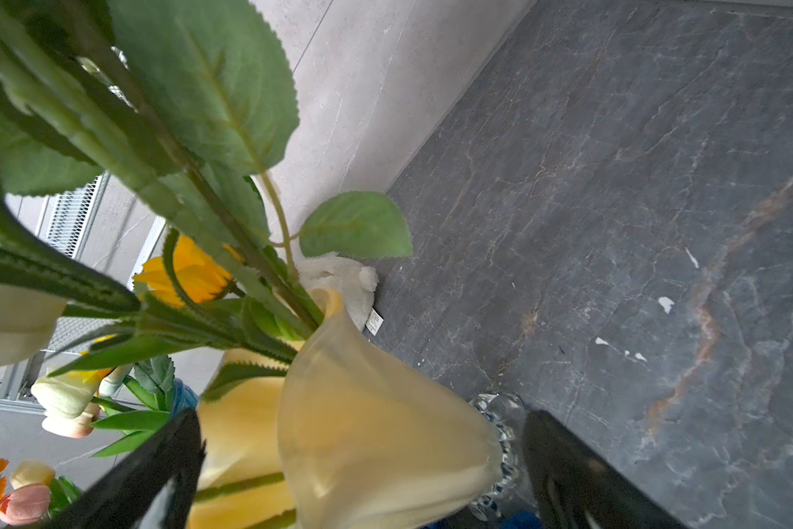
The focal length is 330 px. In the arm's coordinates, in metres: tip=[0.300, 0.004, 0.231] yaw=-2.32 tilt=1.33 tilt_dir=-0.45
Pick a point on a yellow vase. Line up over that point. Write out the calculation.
Yellow vase: at (390, 452)
Spot straight below the gripper: (648, 491)
Gap right in the image ≈ -0.049 m
Gap up in the image ≈ 0.007 m
Image right, in the arm's axes = (cos(yaw), sin(yaw)) = (cos(-2.32), sin(-2.32)) = (-0.681, -0.732)
Image up, in the arm's axes = (-sin(yaw), cos(yaw)) = (0.732, -0.681)
Move = gap right × image right + gap up × image up = -0.049 × (-0.681, -0.732) + 0.007 × (0.732, -0.681) = (0.038, 0.031) m
New position = tip + move = (0.300, 0.004) + (0.038, 0.031) = (0.338, 0.035) m
Distance to move = √(0.038² + 0.031²) = 0.049 m
Lined up to begin with (within 0.02 m)? 0.049 ≥ 0.02, so no
